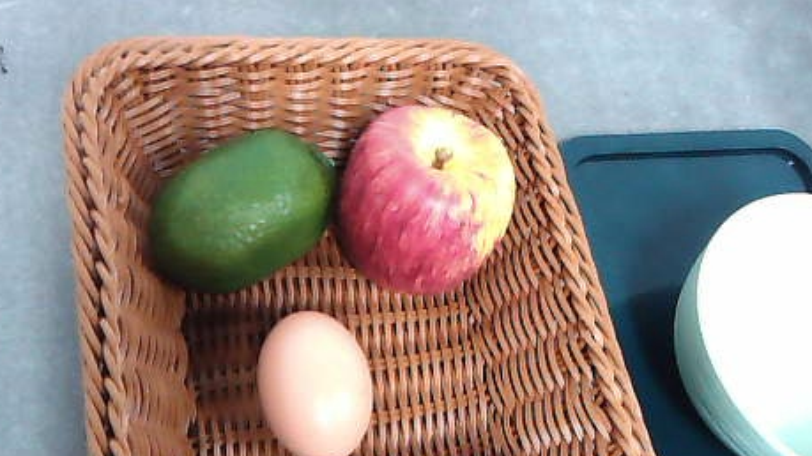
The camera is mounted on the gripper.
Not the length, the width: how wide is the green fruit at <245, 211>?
5.1 cm
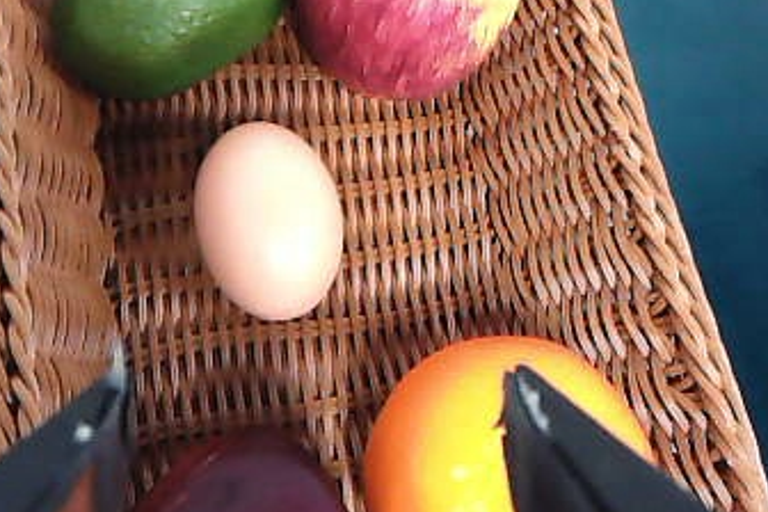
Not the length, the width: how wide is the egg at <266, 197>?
4.3 cm
